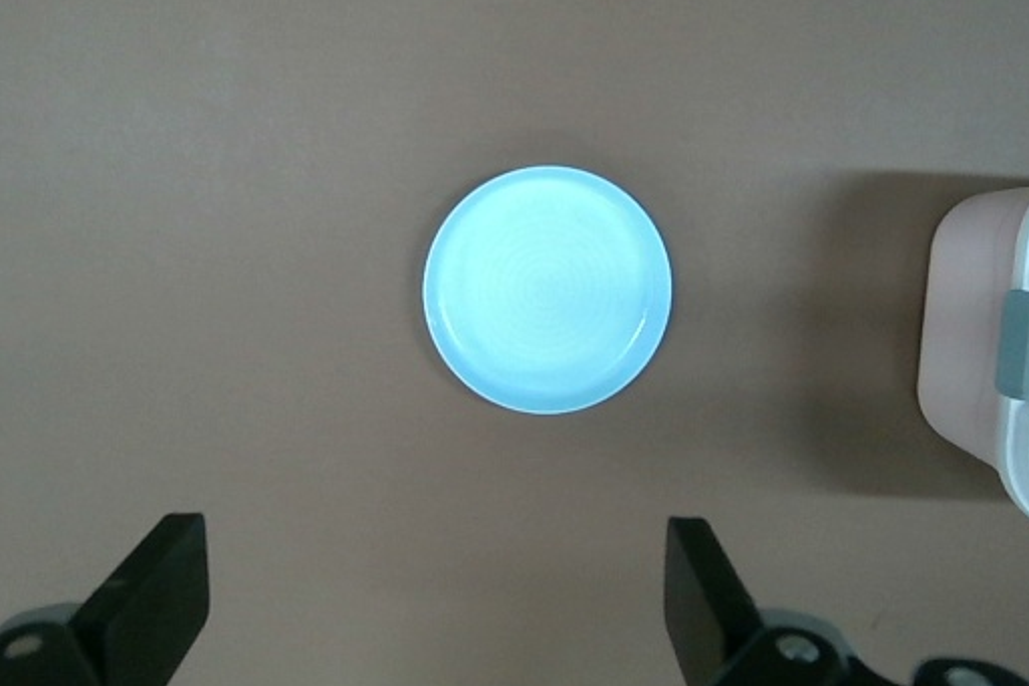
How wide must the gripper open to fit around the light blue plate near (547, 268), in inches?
7.3 in or so.
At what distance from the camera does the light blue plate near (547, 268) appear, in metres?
The light blue plate near (547, 268) sits about 0.596 m away.
